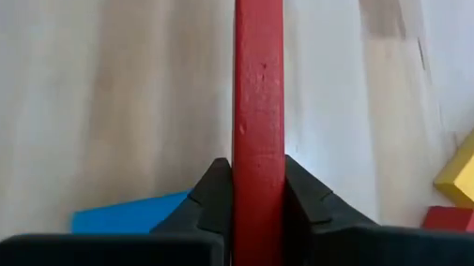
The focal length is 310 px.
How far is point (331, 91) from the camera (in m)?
0.191
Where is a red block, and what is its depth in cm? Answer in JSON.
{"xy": [258, 100], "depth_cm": 8.7}
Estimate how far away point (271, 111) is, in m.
0.086
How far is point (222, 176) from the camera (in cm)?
8.8
